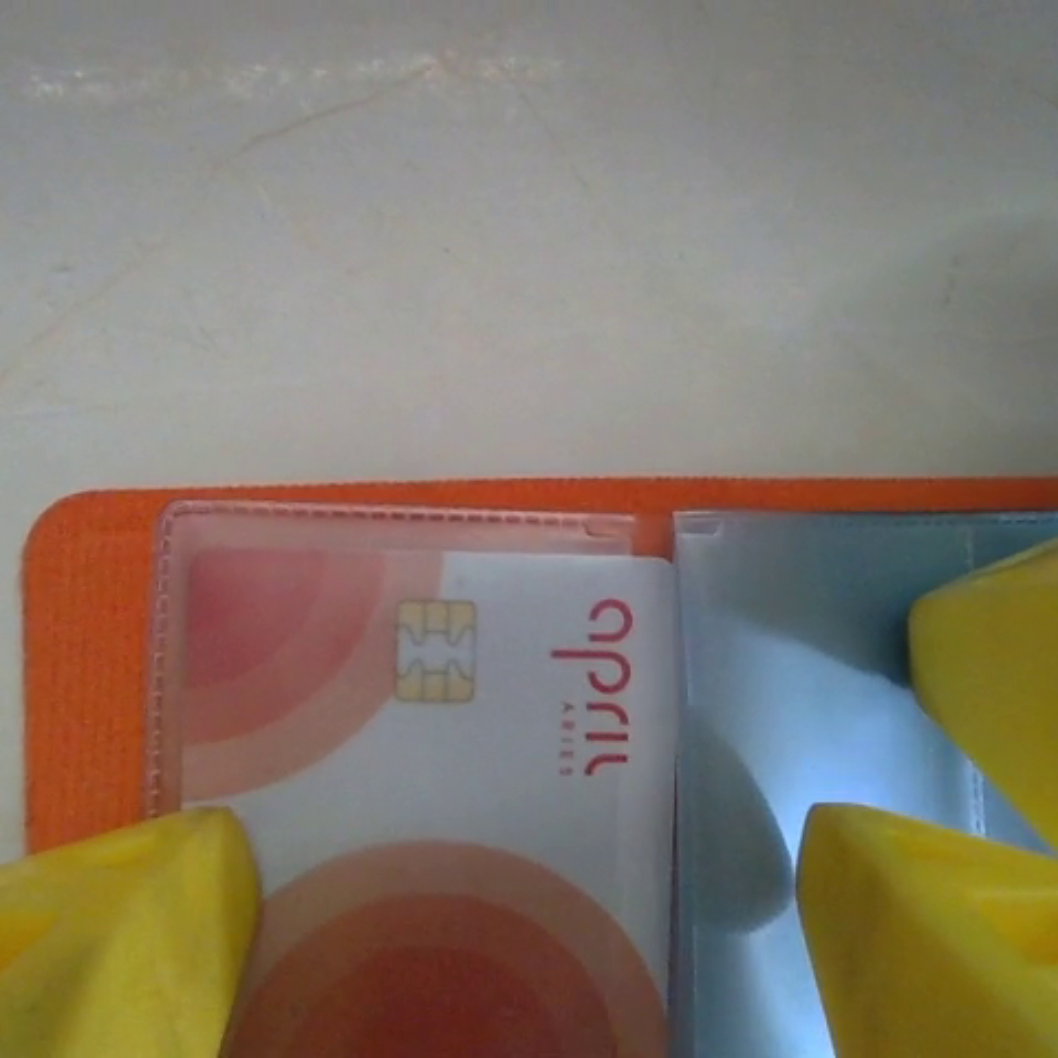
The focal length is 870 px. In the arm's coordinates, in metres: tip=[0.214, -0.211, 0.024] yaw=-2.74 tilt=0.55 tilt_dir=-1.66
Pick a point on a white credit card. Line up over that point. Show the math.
White credit card: pixel (437, 761)
Going straight down, the gripper lands at: (499, 828)
Gap right in the image: about -0.006 m
Gap up in the image: about 0.008 m
Image right, in the arm's axes = (cos(yaw), sin(yaw)) = (cos(-2.74), sin(-2.74)) = (-0.920, -0.391)
Image up, in the arm's axes = (-sin(yaw), cos(yaw)) = (0.391, -0.920)
Move = gap right * image right + gap up * image up = -0.006 * (-0.920, -0.391) + 0.008 * (0.391, -0.920) = (0.009, -0.005) m
New position = tip + move = (0.214, -0.211) + (0.009, -0.005) = (0.223, -0.216) m
Distance to move = sqrt(0.009^2 + (-0.005)^2) = 0.010 m
Already lined up (within 0.02 m)? 0.010 < 0.02, so yes
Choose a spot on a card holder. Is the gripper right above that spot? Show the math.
Card holder: pixel (91, 662)
Going straight down, the gripper lands at: (499, 828)
Gap right in the image: about -0.044 m
Gap up in the image: about 0.021 m
Image right, in the arm's axes = (cos(yaw), sin(yaw)) = (cos(-2.74), sin(-2.74)) = (-0.920, -0.391)
Image up, in the arm's axes = (-sin(yaw), cos(yaw)) = (0.391, -0.920)
Move = gap right * image right + gap up * image up = -0.044 * (-0.920, -0.391) + 0.021 * (0.391, -0.920) = (0.049, -0.002) m
New position = tip + move = (0.214, -0.211) + (0.049, -0.002) = (0.263, -0.213) m
Distance to move = sqrt(0.049^2 + (-0.002)^2) = 0.049 m
Lined up (within 0.02 m)? 0.049 >= 0.02, so no
